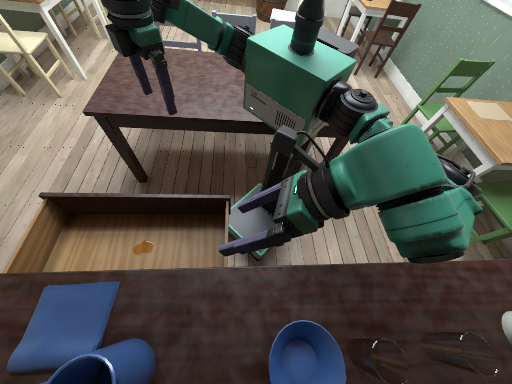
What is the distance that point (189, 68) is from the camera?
146.6 cm

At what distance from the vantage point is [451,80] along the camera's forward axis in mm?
2346

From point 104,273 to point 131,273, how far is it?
0.064 m

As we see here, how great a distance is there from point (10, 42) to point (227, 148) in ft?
7.261

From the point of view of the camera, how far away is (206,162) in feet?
6.493

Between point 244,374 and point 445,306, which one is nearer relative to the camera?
point 244,374

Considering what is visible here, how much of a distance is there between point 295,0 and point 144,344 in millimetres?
5746

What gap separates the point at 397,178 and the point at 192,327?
1.702ft

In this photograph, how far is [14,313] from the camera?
450 millimetres

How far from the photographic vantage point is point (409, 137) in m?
0.174

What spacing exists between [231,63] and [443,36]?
3.321 m

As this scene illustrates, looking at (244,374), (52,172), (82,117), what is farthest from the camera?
(82,117)

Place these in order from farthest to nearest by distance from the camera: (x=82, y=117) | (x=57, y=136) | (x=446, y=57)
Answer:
(x=446, y=57)
(x=82, y=117)
(x=57, y=136)

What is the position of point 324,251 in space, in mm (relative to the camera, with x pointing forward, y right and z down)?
(1639, 555, 482)

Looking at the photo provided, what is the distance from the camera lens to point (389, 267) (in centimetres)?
59.7

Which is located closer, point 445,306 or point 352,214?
point 445,306

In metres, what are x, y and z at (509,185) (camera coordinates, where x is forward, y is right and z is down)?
(1.609, 2.017, -0.052)

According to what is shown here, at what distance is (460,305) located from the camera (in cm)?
56.3

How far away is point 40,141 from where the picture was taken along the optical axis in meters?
1.898

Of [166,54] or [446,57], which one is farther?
[446,57]

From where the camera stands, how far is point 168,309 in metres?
0.485

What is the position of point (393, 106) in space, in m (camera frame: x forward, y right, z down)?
(2.847, 1.936, -1.204)

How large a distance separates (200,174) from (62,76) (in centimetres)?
222.2
